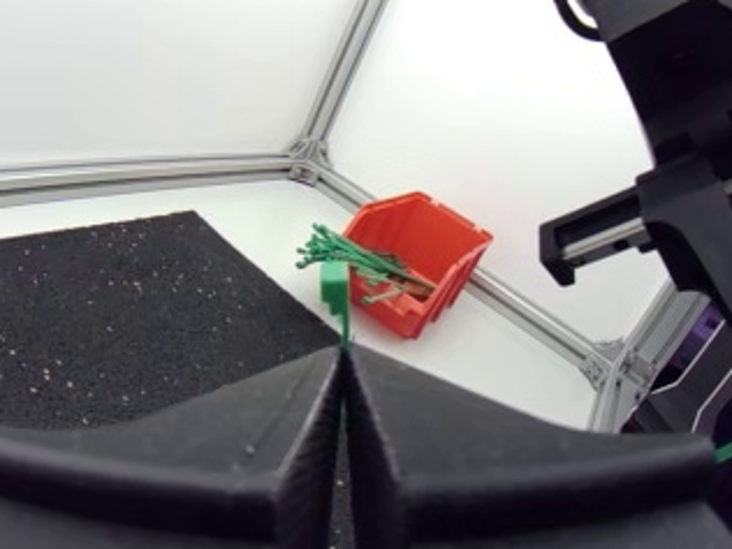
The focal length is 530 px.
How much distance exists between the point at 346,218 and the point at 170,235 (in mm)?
382

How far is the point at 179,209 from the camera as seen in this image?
702mm

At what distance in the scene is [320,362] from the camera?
94 mm

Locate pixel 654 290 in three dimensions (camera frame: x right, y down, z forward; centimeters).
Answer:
(47.2, 3.7, 77.1)

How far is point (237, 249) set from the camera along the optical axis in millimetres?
659

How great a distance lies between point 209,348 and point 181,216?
25.0 cm

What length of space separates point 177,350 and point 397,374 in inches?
16.60

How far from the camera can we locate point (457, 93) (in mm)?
867

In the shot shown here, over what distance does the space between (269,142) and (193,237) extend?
1.185 feet

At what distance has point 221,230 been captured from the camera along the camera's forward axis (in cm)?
70.9

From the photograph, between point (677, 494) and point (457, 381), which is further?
point (457, 381)

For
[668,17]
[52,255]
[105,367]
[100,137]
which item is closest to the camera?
[668,17]

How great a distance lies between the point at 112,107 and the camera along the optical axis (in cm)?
62.0

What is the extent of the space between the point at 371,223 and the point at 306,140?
1.200ft

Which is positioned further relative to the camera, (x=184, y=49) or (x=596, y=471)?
(x=184, y=49)

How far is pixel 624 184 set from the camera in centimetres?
76.3

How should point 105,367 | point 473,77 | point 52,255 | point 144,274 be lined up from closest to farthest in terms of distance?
point 105,367 → point 52,255 → point 144,274 → point 473,77

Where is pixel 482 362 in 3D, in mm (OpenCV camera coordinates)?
(161, 123, 706)

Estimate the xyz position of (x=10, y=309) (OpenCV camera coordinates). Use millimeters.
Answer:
(-315, 39, 391)

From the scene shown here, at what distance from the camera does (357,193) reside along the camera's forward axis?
0.975 meters

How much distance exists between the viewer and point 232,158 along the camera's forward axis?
2.825 ft

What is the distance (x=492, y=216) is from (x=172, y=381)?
62.8 cm

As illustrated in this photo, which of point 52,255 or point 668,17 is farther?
point 52,255
